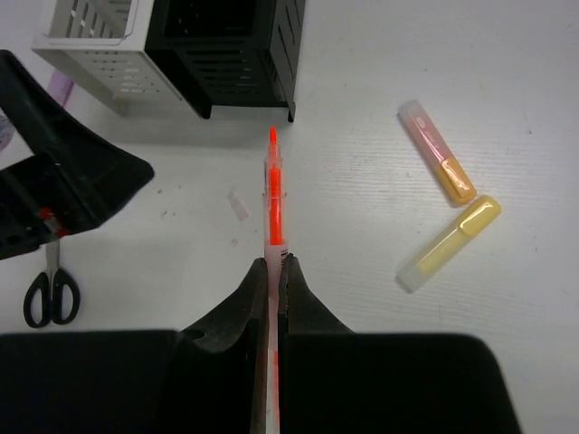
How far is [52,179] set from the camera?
0.20m

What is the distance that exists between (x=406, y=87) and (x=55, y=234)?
1.160 ft

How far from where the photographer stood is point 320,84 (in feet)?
1.32

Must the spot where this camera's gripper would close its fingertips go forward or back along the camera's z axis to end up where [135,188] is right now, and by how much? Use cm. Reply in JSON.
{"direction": "forward", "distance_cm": 10.3}

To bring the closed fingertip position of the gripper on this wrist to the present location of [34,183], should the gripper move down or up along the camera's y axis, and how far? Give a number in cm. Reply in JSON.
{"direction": "up", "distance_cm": 3.9}

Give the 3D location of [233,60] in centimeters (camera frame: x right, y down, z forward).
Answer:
(-4.9, -13.7, 30.6)

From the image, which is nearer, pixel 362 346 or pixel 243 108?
pixel 362 346

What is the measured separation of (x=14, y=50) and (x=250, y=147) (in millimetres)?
366

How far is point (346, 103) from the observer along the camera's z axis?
39.3cm

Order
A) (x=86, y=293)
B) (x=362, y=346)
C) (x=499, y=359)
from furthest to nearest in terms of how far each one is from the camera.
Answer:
(x=86, y=293) → (x=499, y=359) → (x=362, y=346)

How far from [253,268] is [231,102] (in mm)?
316

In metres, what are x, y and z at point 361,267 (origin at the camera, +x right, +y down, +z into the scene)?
(0.071, 0.048, 0.360)

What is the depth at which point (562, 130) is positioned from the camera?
35.5cm

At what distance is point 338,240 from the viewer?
36.8cm

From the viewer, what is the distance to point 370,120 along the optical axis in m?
0.39

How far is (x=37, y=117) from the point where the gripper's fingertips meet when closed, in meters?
0.15

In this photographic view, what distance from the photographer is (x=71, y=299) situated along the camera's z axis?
0.40 m

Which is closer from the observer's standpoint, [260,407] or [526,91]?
[260,407]

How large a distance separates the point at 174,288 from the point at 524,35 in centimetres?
46.4

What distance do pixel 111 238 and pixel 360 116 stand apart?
311 millimetres

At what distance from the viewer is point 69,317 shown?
0.39m

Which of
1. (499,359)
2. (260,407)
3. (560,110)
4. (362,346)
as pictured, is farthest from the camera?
(560,110)

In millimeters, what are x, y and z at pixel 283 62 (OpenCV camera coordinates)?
(-7, -144, 327)

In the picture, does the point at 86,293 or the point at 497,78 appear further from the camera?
the point at 86,293

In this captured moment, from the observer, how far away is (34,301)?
0.40 meters

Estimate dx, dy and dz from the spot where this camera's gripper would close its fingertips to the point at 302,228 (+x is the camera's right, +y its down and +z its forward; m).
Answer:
(0.017, -0.010, 0.227)

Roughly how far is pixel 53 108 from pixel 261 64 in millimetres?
167
